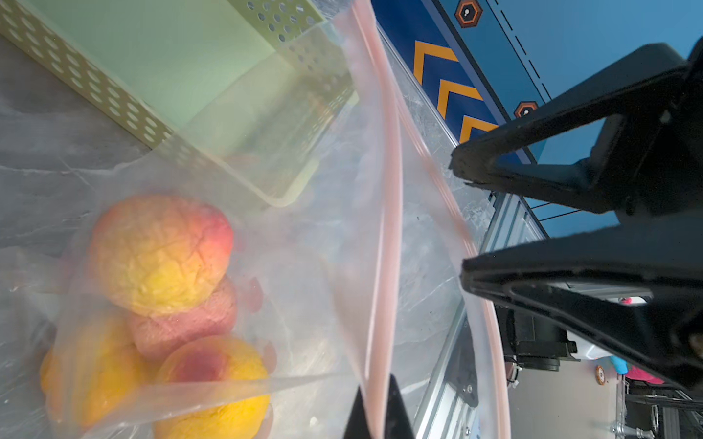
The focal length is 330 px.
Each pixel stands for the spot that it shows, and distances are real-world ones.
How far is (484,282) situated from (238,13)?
1.389ft

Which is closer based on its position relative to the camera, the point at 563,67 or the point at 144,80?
the point at 144,80

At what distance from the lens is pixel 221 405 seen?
20.0cm

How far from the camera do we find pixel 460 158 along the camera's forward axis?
0.14m

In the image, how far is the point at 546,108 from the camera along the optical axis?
11.9cm

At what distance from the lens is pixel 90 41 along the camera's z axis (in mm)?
306

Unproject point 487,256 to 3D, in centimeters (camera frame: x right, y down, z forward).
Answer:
(4.3, 1.1, 10.1)

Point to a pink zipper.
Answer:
(386, 202)

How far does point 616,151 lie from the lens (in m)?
0.12

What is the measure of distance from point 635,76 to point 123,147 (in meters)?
0.36

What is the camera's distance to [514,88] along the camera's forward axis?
55.7 cm

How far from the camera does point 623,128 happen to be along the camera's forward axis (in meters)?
0.12

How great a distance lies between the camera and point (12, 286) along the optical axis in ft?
0.83

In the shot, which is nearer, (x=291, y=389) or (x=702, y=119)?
(x=702, y=119)

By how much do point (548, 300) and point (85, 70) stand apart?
0.32m

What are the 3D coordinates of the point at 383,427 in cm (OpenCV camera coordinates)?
(0.8, 4.3, 7.4)

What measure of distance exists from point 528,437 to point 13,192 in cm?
69.8

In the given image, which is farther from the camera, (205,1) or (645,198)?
(205,1)
